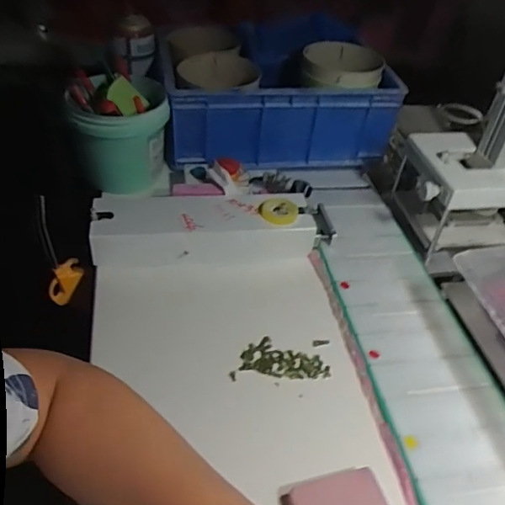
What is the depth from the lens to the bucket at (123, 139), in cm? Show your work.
Edges: (132, 76), (132, 194)
Real span across the view ≈ 15.4 cm
Span in pixels = 194 − 76 = 118 px
Focal length ≈ 510 px
Depth = focal length × real span ÷ span in pixels = 510 × 15.4 ÷ 118 = 66.6 cm
